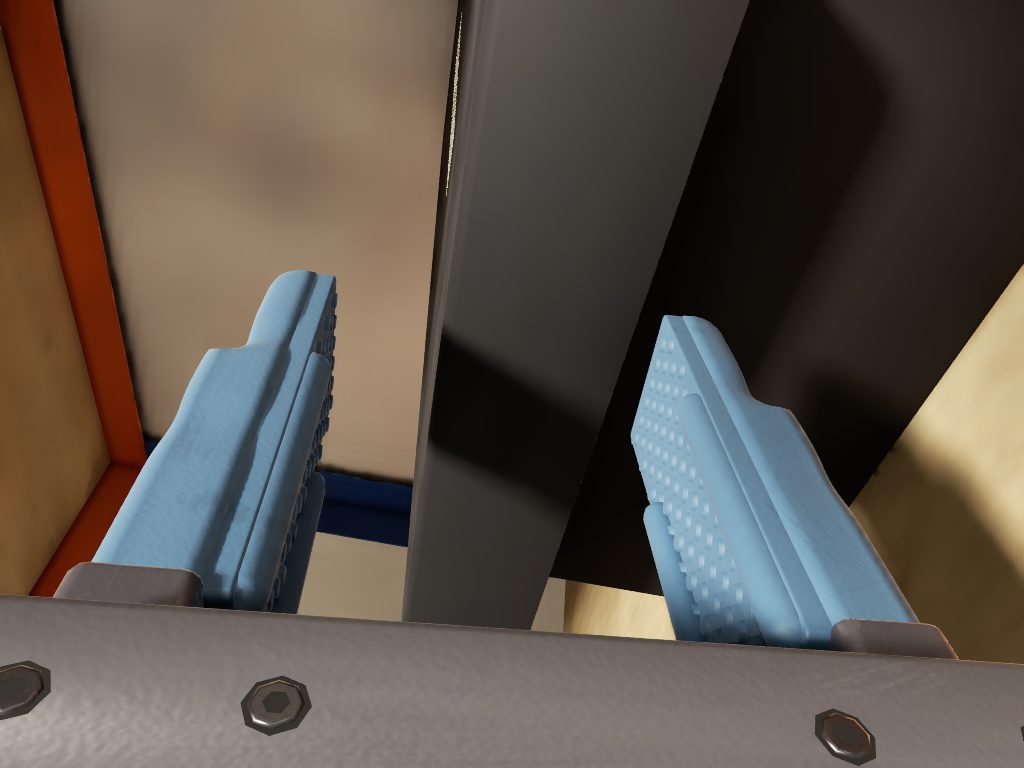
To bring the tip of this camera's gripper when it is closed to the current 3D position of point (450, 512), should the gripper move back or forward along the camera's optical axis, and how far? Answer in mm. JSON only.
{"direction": "forward", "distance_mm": 39}

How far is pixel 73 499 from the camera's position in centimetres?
66.9

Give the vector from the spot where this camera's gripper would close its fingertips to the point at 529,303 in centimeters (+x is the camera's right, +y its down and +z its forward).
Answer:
(0.7, -1.0, -0.4)

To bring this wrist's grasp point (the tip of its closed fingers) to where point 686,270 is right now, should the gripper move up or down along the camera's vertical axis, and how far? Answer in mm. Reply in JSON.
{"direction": "up", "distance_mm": 20}

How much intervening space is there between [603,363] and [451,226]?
0.054m

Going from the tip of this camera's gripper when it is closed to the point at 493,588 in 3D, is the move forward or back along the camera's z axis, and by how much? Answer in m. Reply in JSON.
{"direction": "forward", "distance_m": 0.062}

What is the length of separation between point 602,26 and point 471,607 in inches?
6.13

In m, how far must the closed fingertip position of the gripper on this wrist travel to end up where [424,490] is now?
0.048

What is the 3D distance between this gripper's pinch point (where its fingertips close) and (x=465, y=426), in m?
0.024

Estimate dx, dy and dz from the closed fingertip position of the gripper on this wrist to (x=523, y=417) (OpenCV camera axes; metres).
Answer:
(0.006, 0.011, 0.017)

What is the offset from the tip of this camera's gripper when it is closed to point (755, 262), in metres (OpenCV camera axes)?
(0.056, -0.022, 0.022)

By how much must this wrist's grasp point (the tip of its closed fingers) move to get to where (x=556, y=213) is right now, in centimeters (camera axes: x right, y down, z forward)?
(1.1, -2.4, -1.7)

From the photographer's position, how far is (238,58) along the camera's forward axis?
0.483m

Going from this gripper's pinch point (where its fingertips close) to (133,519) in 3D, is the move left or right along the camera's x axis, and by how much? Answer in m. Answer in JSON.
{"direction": "left", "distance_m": 0.036}

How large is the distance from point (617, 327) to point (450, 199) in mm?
84

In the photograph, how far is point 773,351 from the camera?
19.1 centimetres

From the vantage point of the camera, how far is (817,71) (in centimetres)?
14.7

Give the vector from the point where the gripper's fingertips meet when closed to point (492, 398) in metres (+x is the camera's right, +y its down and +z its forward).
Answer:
(0.000, 0.007, 0.013)

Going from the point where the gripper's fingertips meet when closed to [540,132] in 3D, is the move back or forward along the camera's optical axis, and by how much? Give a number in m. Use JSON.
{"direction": "back", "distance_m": 0.027}

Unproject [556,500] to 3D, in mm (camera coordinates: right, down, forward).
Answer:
(10, 27, 190)
